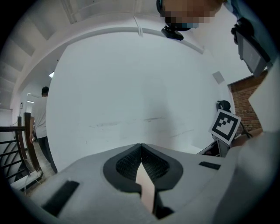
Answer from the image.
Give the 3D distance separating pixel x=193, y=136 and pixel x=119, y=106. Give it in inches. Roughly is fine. approx. 27 in
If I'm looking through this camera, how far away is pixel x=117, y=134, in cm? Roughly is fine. approx. 40 cm
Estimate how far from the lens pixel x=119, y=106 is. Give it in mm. approx. 424 mm
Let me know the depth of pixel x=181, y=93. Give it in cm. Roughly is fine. approx. 52 cm
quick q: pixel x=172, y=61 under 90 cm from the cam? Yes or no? yes
